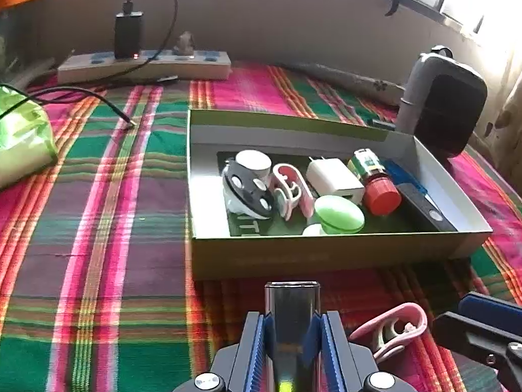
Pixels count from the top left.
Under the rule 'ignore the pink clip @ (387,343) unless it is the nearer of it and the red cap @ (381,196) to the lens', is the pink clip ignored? no
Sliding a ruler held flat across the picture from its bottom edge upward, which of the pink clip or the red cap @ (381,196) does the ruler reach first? the pink clip
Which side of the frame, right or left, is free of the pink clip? left
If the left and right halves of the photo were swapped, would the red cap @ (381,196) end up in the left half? yes
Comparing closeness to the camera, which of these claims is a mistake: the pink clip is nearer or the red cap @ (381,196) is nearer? the red cap is nearer
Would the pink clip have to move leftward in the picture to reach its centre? yes
